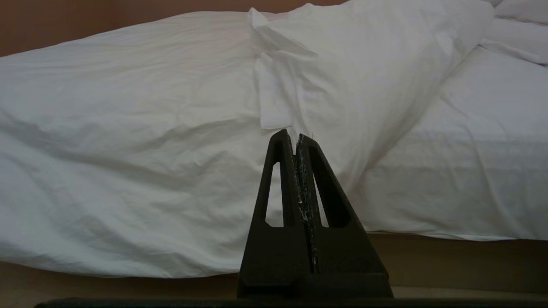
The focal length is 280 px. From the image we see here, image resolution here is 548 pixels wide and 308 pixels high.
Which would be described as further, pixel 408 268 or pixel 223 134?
pixel 408 268

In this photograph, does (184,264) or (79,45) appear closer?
(184,264)

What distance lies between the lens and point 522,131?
46.8 cm

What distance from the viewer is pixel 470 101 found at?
0.53 m

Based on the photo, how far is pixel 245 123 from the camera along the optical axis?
1.565ft

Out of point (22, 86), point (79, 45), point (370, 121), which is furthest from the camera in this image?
point (79, 45)

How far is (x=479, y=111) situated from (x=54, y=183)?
810mm

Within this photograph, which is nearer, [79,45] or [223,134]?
[223,134]

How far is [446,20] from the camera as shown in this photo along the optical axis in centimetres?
56.7

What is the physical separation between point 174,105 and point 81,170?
21.5cm

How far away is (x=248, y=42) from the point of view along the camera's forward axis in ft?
2.72

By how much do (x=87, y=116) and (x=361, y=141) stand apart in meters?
0.49

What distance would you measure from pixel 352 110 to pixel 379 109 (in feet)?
0.15

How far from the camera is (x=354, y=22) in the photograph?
526 mm

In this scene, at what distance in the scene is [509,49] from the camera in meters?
0.81

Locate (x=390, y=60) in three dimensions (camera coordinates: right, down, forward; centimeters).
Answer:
(19.7, -16.1, 46.5)

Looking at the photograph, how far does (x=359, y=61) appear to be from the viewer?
18.04 inches

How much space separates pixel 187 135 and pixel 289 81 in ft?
0.66

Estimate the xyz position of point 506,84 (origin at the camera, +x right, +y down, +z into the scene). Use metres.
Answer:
(0.514, -0.157, 0.603)

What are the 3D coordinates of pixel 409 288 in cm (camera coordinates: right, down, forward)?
(33.0, 32.4, 66.7)

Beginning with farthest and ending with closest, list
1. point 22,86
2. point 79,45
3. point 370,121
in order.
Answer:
point 79,45, point 22,86, point 370,121

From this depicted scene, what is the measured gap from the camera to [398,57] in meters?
0.47

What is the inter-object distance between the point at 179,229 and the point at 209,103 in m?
0.23
